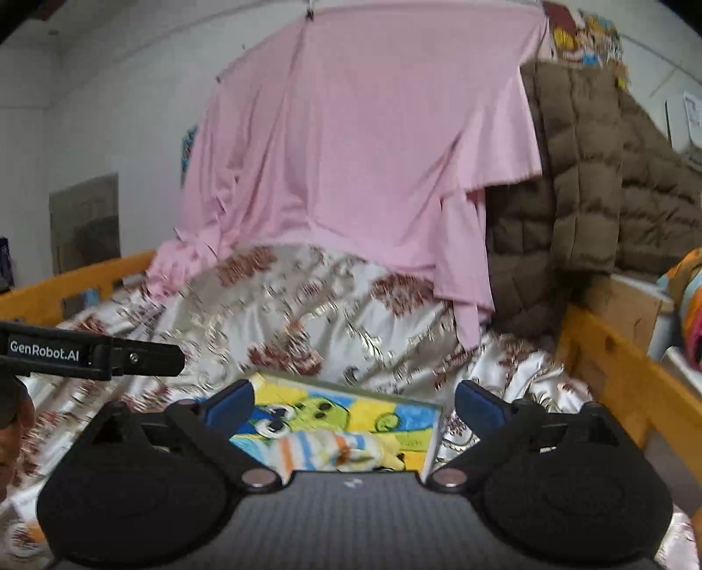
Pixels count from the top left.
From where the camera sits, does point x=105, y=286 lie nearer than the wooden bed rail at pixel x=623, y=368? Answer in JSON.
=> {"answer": false}
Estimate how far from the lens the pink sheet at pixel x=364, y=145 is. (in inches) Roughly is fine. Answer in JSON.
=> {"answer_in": 37}
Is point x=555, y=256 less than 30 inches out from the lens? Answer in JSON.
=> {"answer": true}
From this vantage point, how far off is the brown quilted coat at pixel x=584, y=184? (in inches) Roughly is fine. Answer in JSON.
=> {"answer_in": 16}
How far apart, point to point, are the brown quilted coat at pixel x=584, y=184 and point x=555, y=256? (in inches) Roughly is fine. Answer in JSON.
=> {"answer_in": 5}
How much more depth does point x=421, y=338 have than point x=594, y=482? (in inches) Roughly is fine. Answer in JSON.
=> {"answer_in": 22}
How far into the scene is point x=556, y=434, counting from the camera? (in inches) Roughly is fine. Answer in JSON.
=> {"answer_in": 3}
